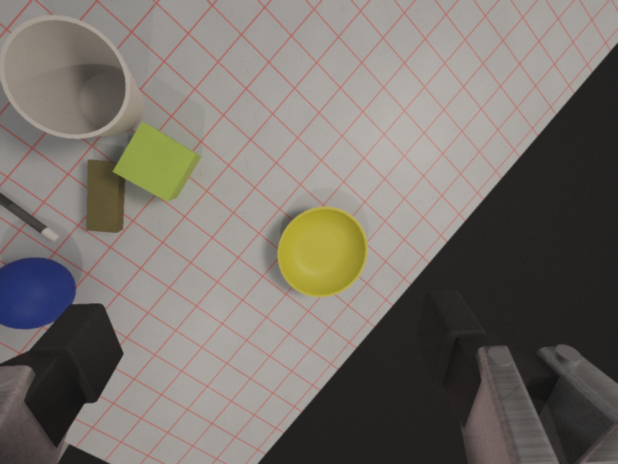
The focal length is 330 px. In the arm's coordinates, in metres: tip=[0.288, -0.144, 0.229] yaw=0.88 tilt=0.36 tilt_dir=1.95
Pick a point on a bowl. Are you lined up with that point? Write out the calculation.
Bowl: at (323, 252)
Going straight down, the gripper lands at: (245, 210)
Offset right in the image ≈ 0.088 m
Offset up in the image ≈ -0.055 m
Image right, in the arm's axes = (cos(yaw), sin(yaw)) = (cos(0.88), sin(0.88)) = (0.637, 0.771)
Image up, in the arm's axes = (-sin(yaw), cos(yaw)) = (-0.771, 0.637)
Move = offset right · image right + offset up · image up = 0.088 · (0.637, 0.771) + (-0.055) · (-0.771, 0.637) = (0.098, 0.033) m
Goal = tip + move = (0.288, -0.144) + (0.098, 0.033) = (0.386, -0.111) m
Length of the move = √(0.098² + 0.033²) = 0.103 m
Lined up (within 0.02 m)? 0.103 ≥ 0.02, so no
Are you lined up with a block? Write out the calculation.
Block: at (105, 198)
Going straight down, the gripper lands at: (245, 210)
Offset right in the image ≈ -0.134 m
Offset up in the image ≈ 0.021 m
Image right, in the arm's axes = (cos(yaw), sin(yaw)) = (cos(0.88), sin(0.88)) = (0.637, 0.771)
Image up, in the arm's axes = (-sin(yaw), cos(yaw)) = (-0.771, 0.637)
Move = offset right · image right + offset up · image up = -0.134 · (0.637, 0.771) + 0.021 · (-0.771, 0.637) = (-0.102, -0.090) m
Goal = tip + move = (0.288, -0.144) + (-0.102, -0.090) = (0.186, -0.234) m
Length of the move = √((-0.102)² + (-0.090)²) = 0.136 m
Lined up (within 0.02 m)? 0.136 ≥ 0.02, so no
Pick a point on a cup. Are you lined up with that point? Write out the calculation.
Cup: at (69, 79)
Going straight down, the gripper lands at: (245, 210)
Offset right in the image ≈ -0.148 m
Offset up in the image ≈ 0.128 m
Image right, in the arm's axes = (cos(yaw), sin(yaw)) = (cos(0.88), sin(0.88)) = (0.637, 0.771)
Image up, in the arm's axes = (-sin(yaw), cos(yaw)) = (-0.771, 0.637)
Move = offset right · image right + offset up · image up = -0.148 · (0.637, 0.771) + 0.128 · (-0.771, 0.637) = (-0.193, -0.033) m
Goal = tip + move = (0.288, -0.144) + (-0.193, -0.033) = (0.095, -0.177) m
Length of the move = √((-0.193)² + (-0.033)²) = 0.196 m
Lined up (within 0.02 m)? 0.196 ≥ 0.02, so no
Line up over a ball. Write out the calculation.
Ball: at (34, 292)
Going straight down, the gripper lands at: (245, 210)
Offset right in the image ≈ -0.186 m
Offset up in the image ≈ -0.055 m
Image right, in the arm's axes = (cos(yaw), sin(yaw)) = (cos(0.88), sin(0.88)) = (0.637, 0.771)
Image up, in the arm's axes = (-sin(yaw), cos(yaw)) = (-0.771, 0.637)
Move = offset right · image right + offset up · image up = -0.186 · (0.637, 0.771) + (-0.055) · (-0.771, 0.637) = (-0.076, -0.178) m
Goal = tip + move = (0.288, -0.144) + (-0.076, -0.178) = (0.212, -0.322) m
Length of the move = √((-0.076)² + (-0.178)²) = 0.194 m
Lined up to begin with (within 0.02 m)? 0.194 ≥ 0.02, so no
